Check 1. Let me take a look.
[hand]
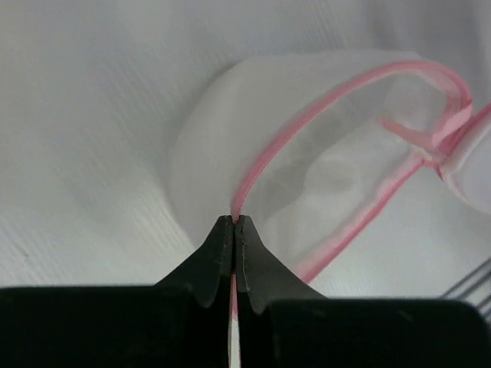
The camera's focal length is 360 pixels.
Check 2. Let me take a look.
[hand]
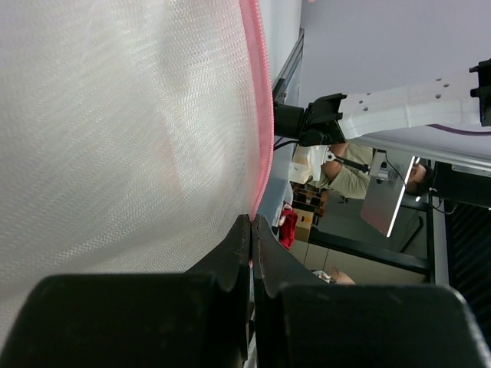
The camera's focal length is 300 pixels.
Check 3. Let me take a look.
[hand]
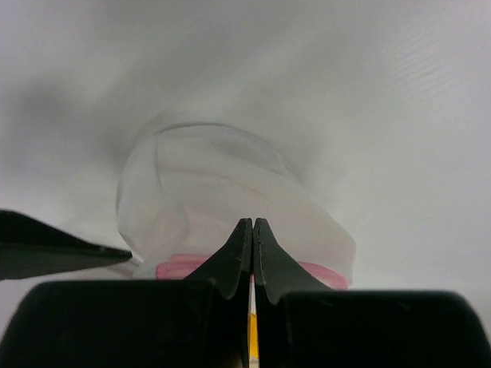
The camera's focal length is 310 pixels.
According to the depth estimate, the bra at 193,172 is 251 millimeters from the camera.
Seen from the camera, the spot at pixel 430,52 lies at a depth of 167 millimeters.
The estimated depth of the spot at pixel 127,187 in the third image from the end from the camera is 256 millimeters.
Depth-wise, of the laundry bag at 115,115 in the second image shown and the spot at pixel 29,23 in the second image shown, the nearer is the spot at pixel 29,23 in the second image shown.
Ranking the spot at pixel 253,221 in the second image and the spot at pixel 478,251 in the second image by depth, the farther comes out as the spot at pixel 478,251 in the second image.
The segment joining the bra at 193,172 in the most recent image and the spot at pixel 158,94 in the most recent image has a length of 64 millimeters.
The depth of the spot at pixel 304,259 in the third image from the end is 320 millimeters.
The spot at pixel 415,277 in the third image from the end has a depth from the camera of 379 millimeters.
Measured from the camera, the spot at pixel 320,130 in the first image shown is 295 millimeters away.
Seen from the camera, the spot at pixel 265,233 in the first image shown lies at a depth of 300 millimeters.
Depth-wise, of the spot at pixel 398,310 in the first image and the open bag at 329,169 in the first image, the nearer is the spot at pixel 398,310 in the first image.
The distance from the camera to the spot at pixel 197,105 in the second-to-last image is 266 millimeters.
